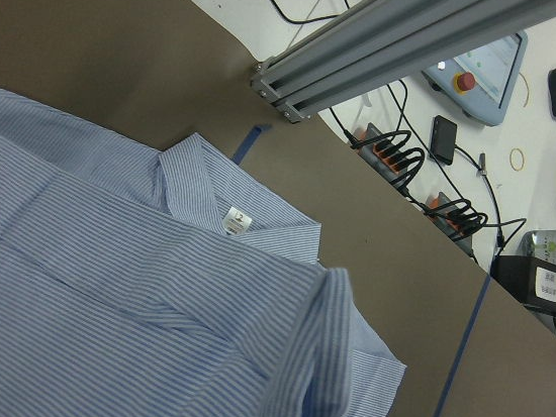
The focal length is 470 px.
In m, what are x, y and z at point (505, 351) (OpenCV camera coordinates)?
(0.327, 0.206, 0.666)

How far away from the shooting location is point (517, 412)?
67.0 cm

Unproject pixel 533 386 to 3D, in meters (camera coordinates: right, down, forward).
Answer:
(0.384, 0.268, 0.695)

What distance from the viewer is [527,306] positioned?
780mm

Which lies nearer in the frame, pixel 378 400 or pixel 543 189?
pixel 378 400

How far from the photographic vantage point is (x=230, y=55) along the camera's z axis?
468mm

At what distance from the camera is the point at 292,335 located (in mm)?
186

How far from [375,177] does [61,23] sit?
358 mm

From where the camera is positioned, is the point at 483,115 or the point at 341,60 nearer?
the point at 341,60

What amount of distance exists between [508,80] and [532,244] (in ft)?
1.007

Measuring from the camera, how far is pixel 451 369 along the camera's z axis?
1.983 feet

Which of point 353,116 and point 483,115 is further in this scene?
point 483,115

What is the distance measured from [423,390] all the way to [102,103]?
486 mm

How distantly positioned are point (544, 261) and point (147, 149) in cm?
70.5

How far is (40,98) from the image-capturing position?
381mm

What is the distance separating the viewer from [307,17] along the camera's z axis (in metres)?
0.646

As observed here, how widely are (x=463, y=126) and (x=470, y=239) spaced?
0.680ft

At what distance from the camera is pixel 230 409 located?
24.3cm

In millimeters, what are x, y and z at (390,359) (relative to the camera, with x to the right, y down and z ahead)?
(131, 176, 543)

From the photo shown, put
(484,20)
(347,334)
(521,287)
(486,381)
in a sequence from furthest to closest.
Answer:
(521,287), (486,381), (484,20), (347,334)

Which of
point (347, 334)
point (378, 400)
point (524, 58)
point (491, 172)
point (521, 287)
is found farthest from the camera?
point (524, 58)

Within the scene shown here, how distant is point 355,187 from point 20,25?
35.8cm

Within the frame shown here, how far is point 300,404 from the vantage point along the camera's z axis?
16.7 centimetres
